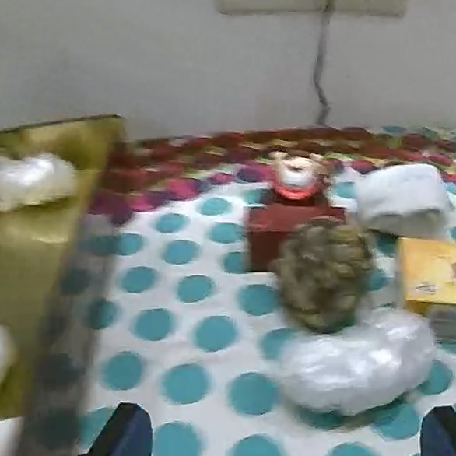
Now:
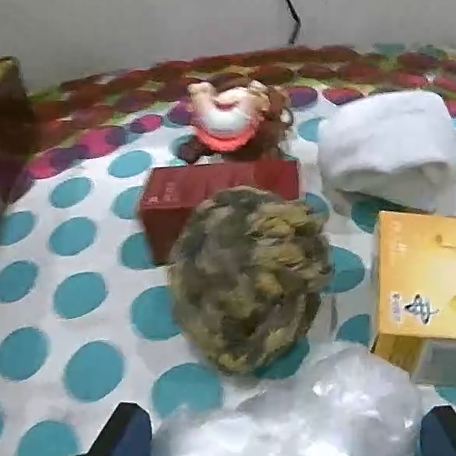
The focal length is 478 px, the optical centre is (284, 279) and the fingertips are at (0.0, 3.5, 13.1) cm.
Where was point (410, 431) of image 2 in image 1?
[428, 356]
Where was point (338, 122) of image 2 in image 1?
[368, 184]
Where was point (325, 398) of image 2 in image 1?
[382, 329]
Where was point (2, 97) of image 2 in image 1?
[114, 146]
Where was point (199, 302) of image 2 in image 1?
[302, 278]
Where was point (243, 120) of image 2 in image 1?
[308, 179]
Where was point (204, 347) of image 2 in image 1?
[298, 312]
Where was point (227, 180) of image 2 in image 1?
[302, 217]
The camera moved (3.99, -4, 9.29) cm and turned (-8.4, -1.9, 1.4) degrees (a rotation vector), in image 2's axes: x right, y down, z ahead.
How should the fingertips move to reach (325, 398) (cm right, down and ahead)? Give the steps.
Same point in image 1: (382, 329)
Lens distortion: small
Corrected for the turn = (382, 329) rotated by (8.4, 1.9, -1.4) degrees = (399, 256)
Shift in y = 256 - 398 = -142 px
Pixels from centre = 256 - 279 = -23 px
Depth = (focal length · move down - pixels from centre · move ahead) / shift = (478 · (-4) - (-23) · 9.29) / (-142) = (-1912 - (-213.67)) / (-142) = -1698.33 / (-142) = 12.0 cm
Right of the camera = (x - centre x) · depth / focal length = (325 - 284) · 12.0 / 478 = 1.0 cm
Down from the camera = (y - centre y) · depth / focal length = (398 - 279) · 12.0 / 478 = 3.0 cm
From the fingertips = (right, down, depth) - fingertips = (1.0, 3.0, 12.0) - (0.0, 3.5, 13.1) = (1.0, -0.5, -1.1) cm
Would closing now pinch that exact spot? yes
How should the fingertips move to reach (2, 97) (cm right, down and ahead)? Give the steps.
Same point in image 1: (114, 146)
Lens distortion: too large to triangulate
Depth ≈ 21.1 cm
Right of the camera ≈ -15.1 cm
Down from the camera ≈ -9.8 cm
From the fingertips = (right, down, depth) - fingertips = (-15.1, -9.8, 21.1) - (0.0, 3.5, 13.1) = (-15.1, -13.3, 8.0) cm
Would closing now pinch that exact spot? no
